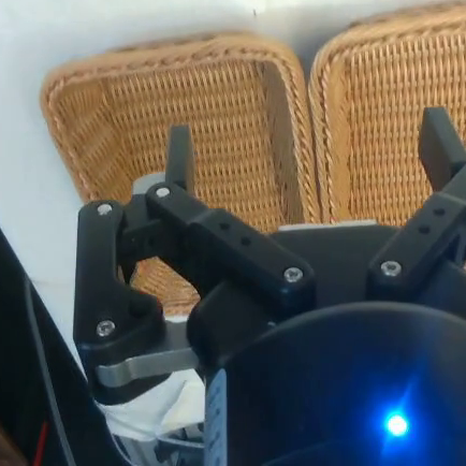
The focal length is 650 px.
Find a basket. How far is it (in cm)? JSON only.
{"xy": [112, 105], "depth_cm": 55.2}
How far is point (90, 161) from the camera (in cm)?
54.5
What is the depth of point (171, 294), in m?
0.672
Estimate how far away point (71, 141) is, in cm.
51.7
